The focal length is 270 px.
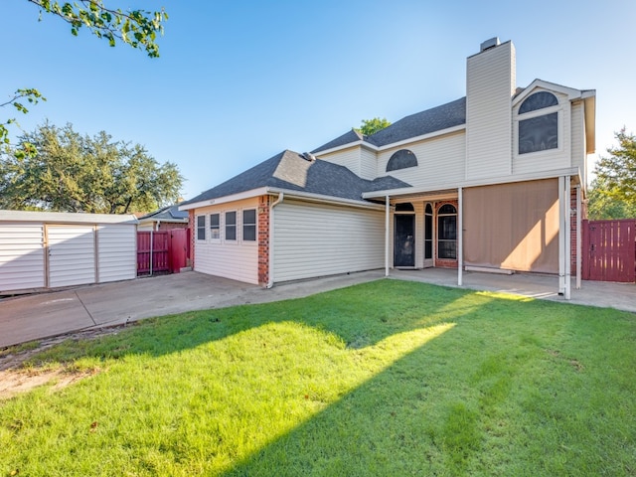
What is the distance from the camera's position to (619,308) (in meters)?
5.57

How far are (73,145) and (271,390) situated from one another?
2482 cm

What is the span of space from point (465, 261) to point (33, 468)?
28.6 feet

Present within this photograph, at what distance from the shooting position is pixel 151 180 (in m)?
22.1

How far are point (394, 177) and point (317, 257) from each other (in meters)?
6.66

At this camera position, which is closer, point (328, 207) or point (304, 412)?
point (304, 412)

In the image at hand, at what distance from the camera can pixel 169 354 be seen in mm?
3529

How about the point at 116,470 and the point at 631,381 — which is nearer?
the point at 116,470

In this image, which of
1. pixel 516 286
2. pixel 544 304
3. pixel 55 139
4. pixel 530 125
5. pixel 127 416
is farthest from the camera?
pixel 55 139

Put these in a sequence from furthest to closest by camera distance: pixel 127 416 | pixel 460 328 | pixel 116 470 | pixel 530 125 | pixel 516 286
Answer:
pixel 530 125, pixel 516 286, pixel 460 328, pixel 127 416, pixel 116 470

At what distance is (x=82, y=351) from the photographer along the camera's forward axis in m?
3.67

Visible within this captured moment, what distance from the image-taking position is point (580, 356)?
3480 millimetres

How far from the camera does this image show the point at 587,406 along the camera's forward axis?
8.21ft

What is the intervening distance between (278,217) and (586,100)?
34.4 feet

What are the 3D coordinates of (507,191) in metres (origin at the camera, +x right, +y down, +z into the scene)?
(4.93, -1.23, 7.11)

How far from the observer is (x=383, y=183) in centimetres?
1253

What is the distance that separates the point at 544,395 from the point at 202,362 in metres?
3.71

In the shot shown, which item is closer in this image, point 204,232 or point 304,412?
point 304,412

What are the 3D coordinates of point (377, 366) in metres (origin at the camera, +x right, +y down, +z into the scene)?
(0.71, 1.53, 3.27)

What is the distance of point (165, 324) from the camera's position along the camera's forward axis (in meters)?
4.68

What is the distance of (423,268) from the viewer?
458 inches

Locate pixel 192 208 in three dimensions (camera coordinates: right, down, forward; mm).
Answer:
(-5114, -1233, 11102)

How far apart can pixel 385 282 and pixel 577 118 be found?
824cm
